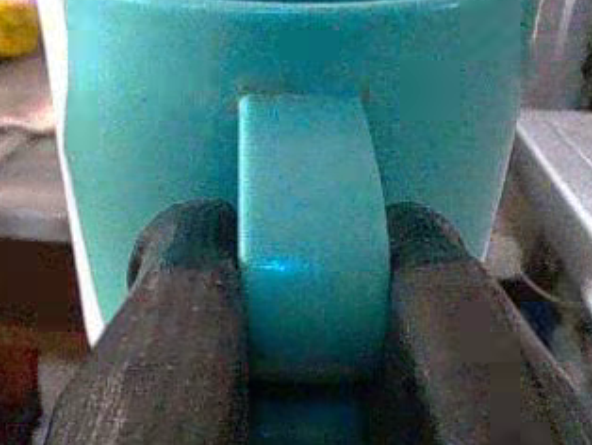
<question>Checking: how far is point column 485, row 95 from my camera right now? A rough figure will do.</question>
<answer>11 centimeters</answer>
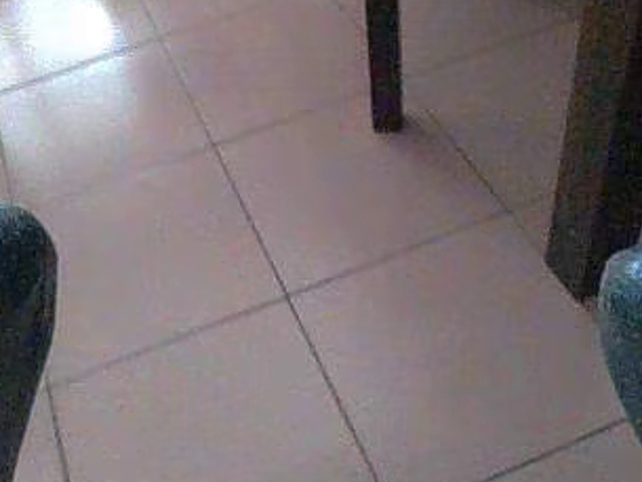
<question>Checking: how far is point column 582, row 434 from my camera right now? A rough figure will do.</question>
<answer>82 centimeters</answer>
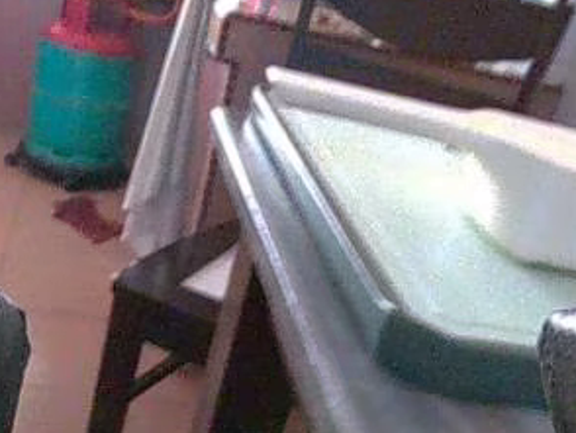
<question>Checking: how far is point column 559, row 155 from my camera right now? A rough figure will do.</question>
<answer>36 centimeters</answer>
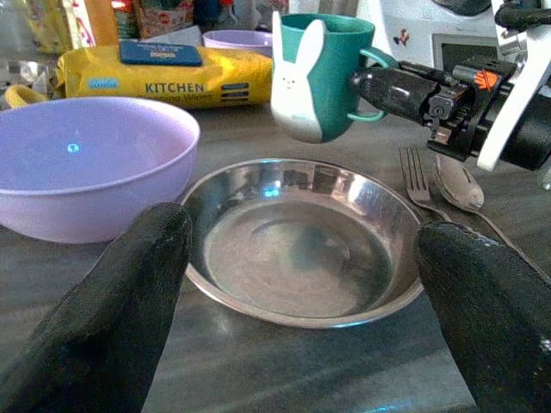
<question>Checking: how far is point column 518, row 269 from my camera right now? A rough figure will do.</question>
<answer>7 centimeters</answer>
